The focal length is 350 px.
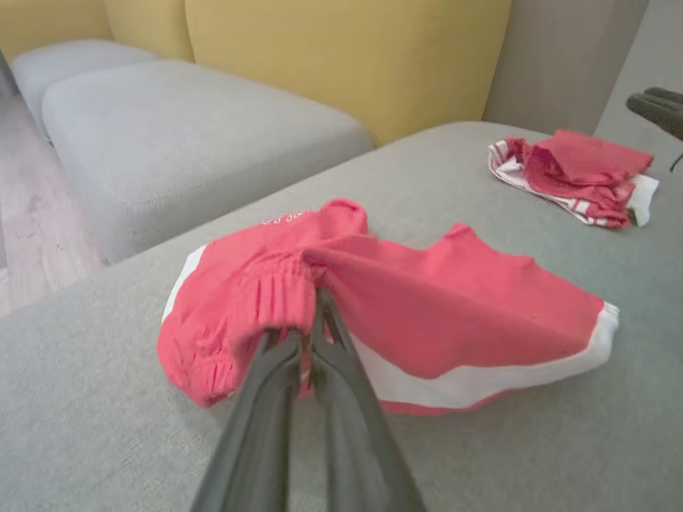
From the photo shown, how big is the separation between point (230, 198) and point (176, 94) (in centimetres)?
45.1

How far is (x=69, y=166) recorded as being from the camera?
0.75 m

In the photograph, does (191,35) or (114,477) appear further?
(191,35)

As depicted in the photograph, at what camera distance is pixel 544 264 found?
0.34 meters

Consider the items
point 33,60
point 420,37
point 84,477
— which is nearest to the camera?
point 84,477

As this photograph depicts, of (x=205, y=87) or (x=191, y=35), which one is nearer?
(x=205, y=87)

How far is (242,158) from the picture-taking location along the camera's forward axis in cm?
60.8

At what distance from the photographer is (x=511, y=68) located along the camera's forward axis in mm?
864

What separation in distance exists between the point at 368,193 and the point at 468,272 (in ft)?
0.59

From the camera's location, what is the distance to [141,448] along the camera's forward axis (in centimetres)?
18.9

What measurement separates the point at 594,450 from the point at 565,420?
22 mm

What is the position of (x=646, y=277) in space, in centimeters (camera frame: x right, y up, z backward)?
(28.8, -2.1, -34.9)

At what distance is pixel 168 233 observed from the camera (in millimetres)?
531

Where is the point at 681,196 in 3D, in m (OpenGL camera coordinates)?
(0.426, 0.074, -0.464)

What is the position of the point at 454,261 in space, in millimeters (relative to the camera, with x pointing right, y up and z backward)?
(94, -5, -302)

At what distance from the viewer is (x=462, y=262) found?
11.90 inches

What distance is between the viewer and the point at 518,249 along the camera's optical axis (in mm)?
348

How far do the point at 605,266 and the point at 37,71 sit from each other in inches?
78.54

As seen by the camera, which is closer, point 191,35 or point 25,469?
point 25,469

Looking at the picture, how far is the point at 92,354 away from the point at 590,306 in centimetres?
38.2

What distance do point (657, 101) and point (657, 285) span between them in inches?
7.37

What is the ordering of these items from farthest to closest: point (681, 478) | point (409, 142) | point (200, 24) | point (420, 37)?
point (200, 24), point (420, 37), point (409, 142), point (681, 478)

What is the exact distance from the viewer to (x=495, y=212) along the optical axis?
398mm
